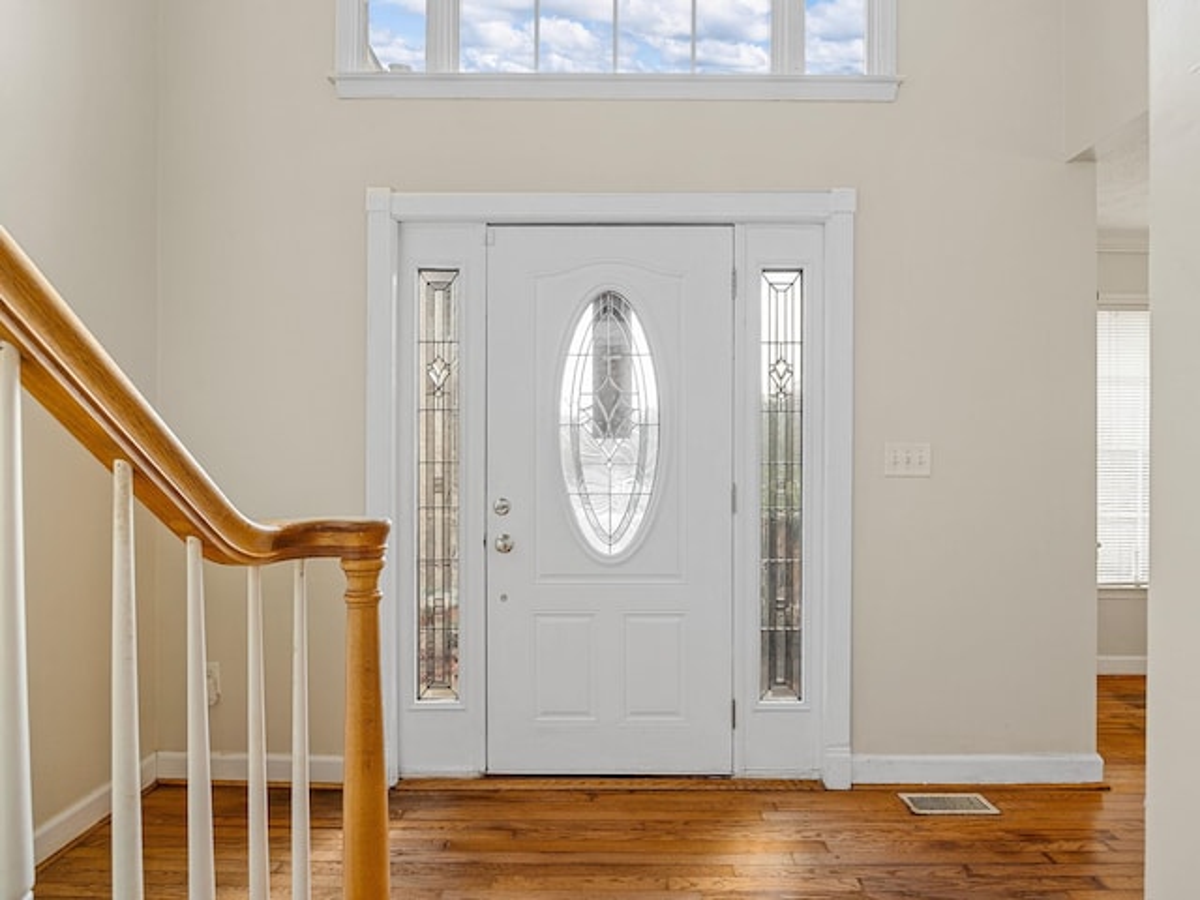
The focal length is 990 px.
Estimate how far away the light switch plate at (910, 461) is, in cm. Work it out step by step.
Edge pixels: (883, 459), (932, 459)
Physical size ~ 17.6 cm
Apparent size = 932 - 883 = 49 px
Distance = focal length * physical size / apparent size = 990 * 17.6 / 49 = 355.6 cm
